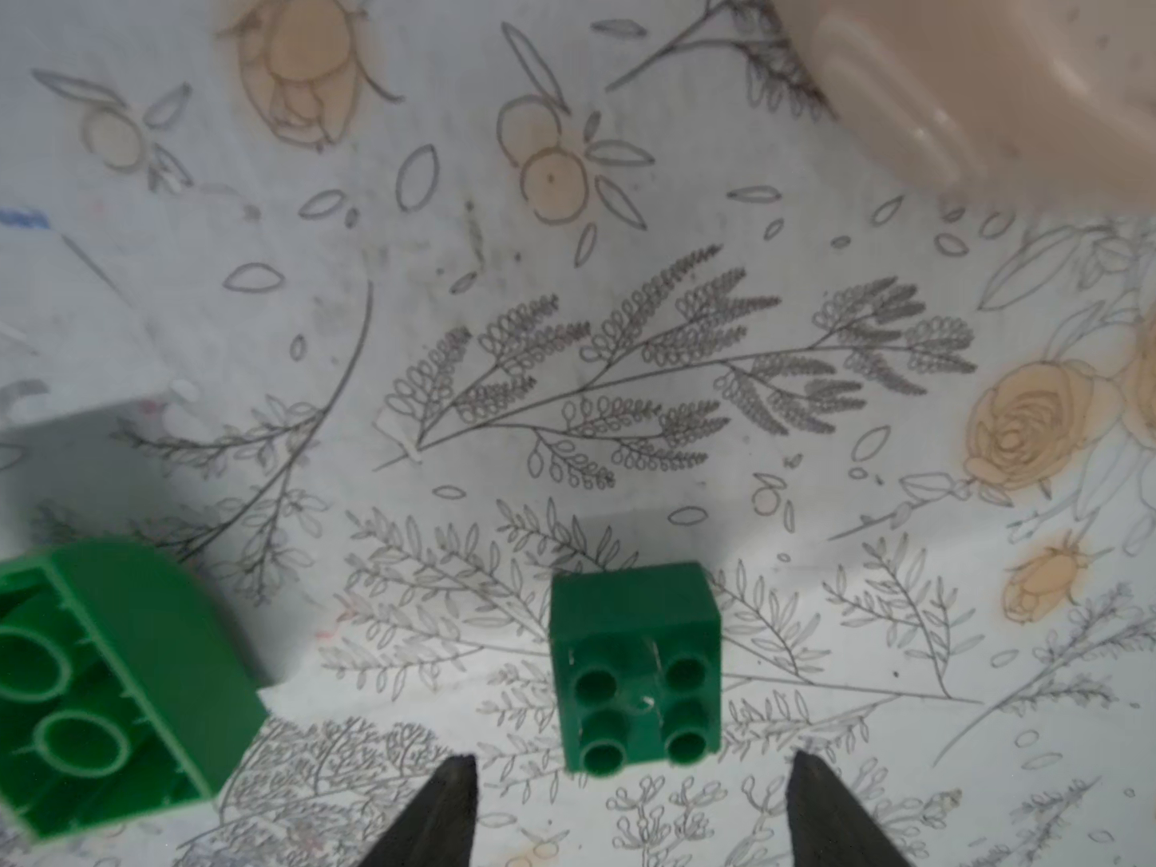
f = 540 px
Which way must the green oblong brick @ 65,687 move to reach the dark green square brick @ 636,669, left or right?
right
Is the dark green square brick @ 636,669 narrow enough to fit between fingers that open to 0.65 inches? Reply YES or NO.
NO
